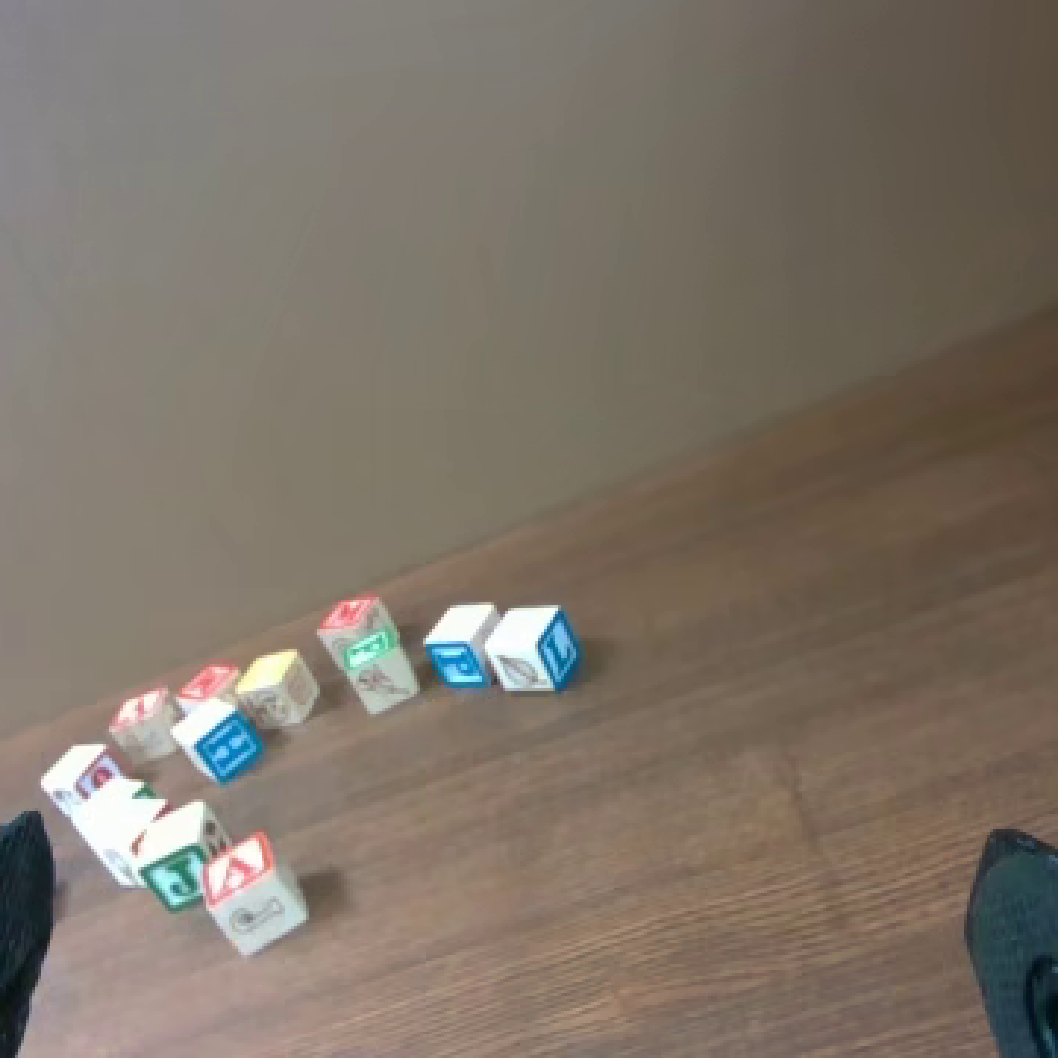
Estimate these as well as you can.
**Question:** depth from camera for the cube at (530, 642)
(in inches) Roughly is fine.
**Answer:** 17 in

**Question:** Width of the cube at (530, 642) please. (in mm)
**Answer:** 45 mm

